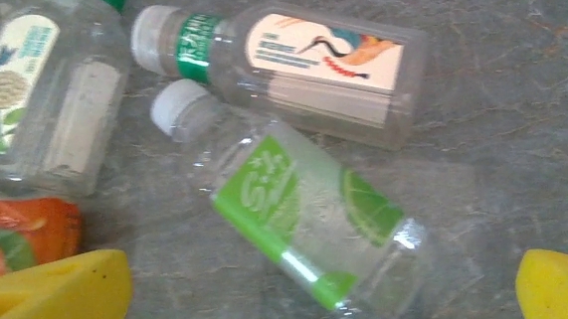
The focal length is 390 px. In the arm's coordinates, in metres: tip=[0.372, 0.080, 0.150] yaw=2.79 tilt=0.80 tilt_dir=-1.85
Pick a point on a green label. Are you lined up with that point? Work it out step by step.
Green label: at (308, 221)
Where the gripper would land if lowered straight down: (336, 264)
Gap right in the image ≈ -0.012 m
Gap up in the image ≈ 0.018 m
Image right, in the arm's axes = (cos(yaw), sin(yaw)) = (cos(2.79), sin(2.79)) = (-0.939, 0.344)
Image up, in the arm's axes = (-sin(yaw), cos(yaw)) = (-0.344, -0.939)
Move = gap right * image right + gap up * image up = -0.012 * (-0.939, 0.344) + 0.018 * (-0.344, -0.939) = (0.005, -0.021) m
New position = tip + move = (0.372, 0.080) + (0.005, -0.021) = (0.377, 0.059) m
Distance to move = sqrt(0.005^2 + (-0.021)^2) = 0.022 m
Lined up (within 0.02 m)? 0.022 >= 0.02, so no
